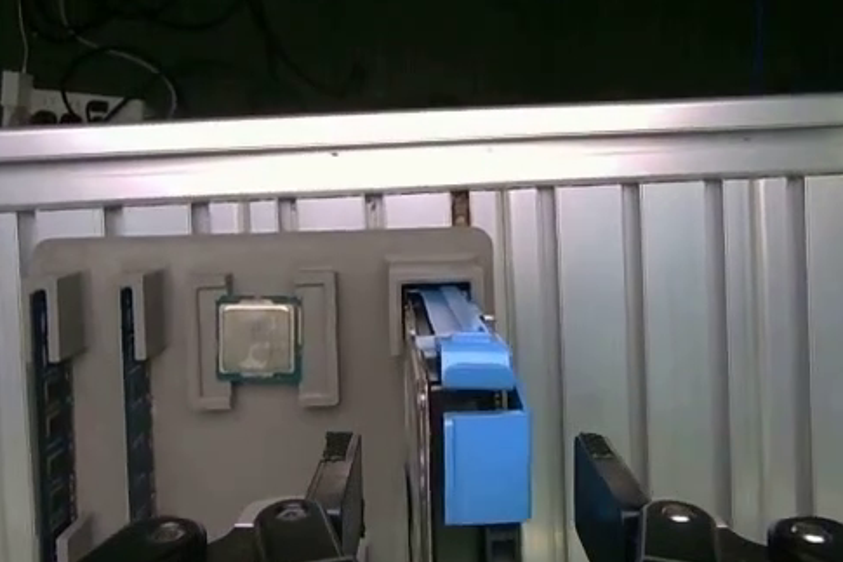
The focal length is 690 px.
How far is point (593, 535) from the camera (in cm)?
12.5
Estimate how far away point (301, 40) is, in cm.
113.3
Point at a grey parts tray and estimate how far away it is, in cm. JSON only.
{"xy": [233, 446], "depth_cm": 30.8}
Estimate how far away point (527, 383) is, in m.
0.320
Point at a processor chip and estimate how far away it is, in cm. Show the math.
Location: (258, 327)
Opposite edges: (218, 339), (298, 339)
Span in pixels = 298 - 218 = 80 px
Actual span: about 3.4 cm
Distance = focal length * actual span / span in pixels = 690 * 3.4 / 80 = 29.3 cm
